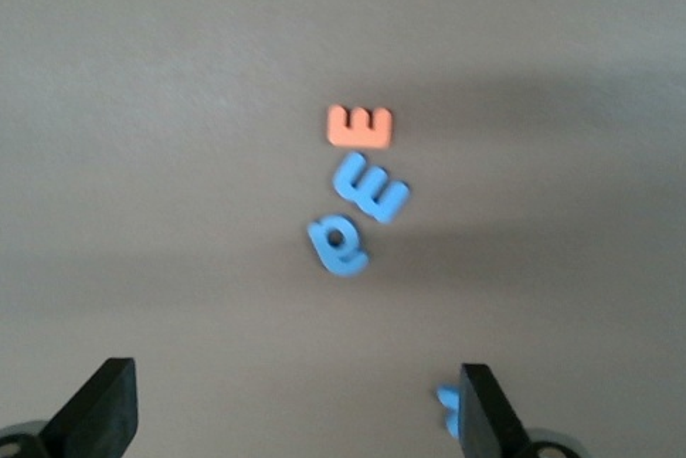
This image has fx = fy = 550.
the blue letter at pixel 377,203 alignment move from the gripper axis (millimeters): 34 right and 39 up
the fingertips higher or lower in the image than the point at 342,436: higher
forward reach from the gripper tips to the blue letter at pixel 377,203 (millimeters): 135
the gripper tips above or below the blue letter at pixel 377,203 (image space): below
